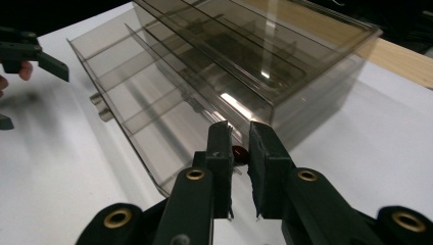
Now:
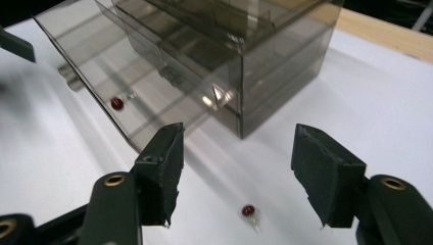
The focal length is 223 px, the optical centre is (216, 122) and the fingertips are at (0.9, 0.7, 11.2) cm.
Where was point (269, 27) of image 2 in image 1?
[301, 82]
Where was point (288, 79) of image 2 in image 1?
[312, 117]
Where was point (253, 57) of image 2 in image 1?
[283, 108]
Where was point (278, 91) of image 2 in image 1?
[301, 128]
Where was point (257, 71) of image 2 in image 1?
[285, 117]
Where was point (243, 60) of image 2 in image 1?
[274, 111]
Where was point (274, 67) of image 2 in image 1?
[300, 111]
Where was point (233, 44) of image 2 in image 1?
[264, 94]
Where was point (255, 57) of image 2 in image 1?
[284, 107]
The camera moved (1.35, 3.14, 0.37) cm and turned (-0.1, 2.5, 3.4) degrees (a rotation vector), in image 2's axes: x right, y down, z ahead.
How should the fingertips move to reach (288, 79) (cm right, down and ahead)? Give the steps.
In image 1: (312, 117)
Lens distortion: small
Corrected for the turn = (312, 117) rotated by (0.1, -2.5, -3.4) degrees = (300, 111)
Disparity in y = 111 − 79 = 32 px
Pixels from centre = 111 − 122 = -11 px
Depth = (focal length × move down − pixels from centre × move ahead) ÷ disparity = (223 × 3.14 − (-11) × 0.37) ÷ 32 = (700.22 − (-4.07)) ÷ 32 = 704.29 ÷ 32 = 22.0 cm
Right of the camera = (x − centre x) × depth ÷ focal length = (288 − 216) × 22.0 ÷ 223 = 7.1 cm
Down from the camera = (y − centre y) × depth ÷ focal length = (79 − 122) × 22.0 ÷ 223 = -4.2 cm
From the fingertips = (right, down, depth) − fingertips = (7.1, -4.2, 22.0) − (0.9, 0.7, 11.2) = (6.2, -4.9, 10.8) cm
Between the fingers? no
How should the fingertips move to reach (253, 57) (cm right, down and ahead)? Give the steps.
In image 1: (283, 108)
Lens distortion: small
Corrected for the turn = (283, 108) rotated by (0.1, -2.5, -3.4) degrees = (272, 104)
Disparity in y = 104 − 57 = 47 px
Pixels from centre = 104 − 122 = -18 px
Depth = (focal length × move down − pixels from centre × move ahead) ÷ disparity = (223 × 3.14 − (-18) × 0.37) ÷ 47 = (700.22 − (-6.66)) ÷ 47 = 706.88 ÷ 47 = 15.0 cm
Right of the camera = (x − centre x) × depth ÷ focal length = (253 − 216) × 15.0 ÷ 223 = 2.5 cm
Down from the camera = (y − centre y) × depth ÷ focal length = (57 − 122) × 15.0 ÷ 223 = -4.4 cm
From the fingertips = (right, down, depth) − fingertips = (2.5, -4.4, 15.0) − (0.9, 0.7, 11.2) = (1.6, -5.1, 3.8) cm
Between the fingers? no
